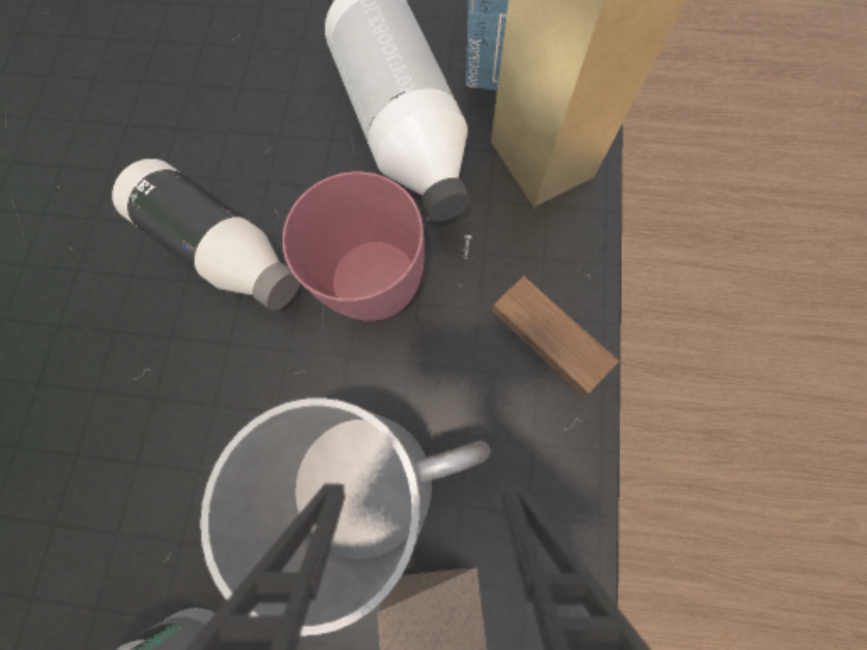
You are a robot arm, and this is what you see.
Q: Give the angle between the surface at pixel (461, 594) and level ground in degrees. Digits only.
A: 50
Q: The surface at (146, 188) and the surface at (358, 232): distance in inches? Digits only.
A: 5.6
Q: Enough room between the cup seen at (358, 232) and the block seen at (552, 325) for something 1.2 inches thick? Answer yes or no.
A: Yes.
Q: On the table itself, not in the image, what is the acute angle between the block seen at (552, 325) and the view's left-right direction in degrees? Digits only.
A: 46
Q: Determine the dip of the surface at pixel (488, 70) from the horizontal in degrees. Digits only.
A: 90
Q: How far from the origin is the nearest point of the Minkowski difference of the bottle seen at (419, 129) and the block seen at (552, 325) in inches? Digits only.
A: 2.4
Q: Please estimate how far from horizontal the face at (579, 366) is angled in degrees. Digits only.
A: 0
